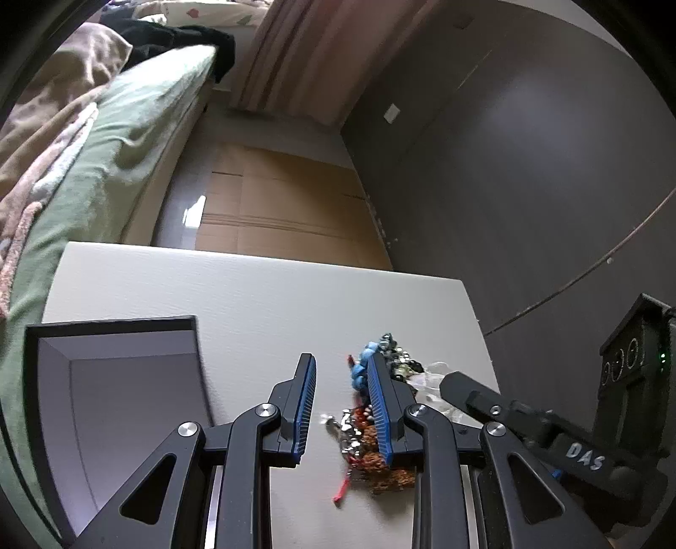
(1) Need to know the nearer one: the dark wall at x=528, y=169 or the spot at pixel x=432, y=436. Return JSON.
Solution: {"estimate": "spot at pixel x=432, y=436"}
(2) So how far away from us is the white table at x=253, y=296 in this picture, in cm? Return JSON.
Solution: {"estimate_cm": 18.5}
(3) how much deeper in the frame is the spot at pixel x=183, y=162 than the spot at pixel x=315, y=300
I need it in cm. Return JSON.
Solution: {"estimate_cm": 55.6}
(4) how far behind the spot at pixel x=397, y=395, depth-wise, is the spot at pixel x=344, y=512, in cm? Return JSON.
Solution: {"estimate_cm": 4.5}
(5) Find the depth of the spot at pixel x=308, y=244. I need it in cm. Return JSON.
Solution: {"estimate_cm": 83.2}
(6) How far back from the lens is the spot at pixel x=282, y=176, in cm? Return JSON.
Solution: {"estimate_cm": 94.8}
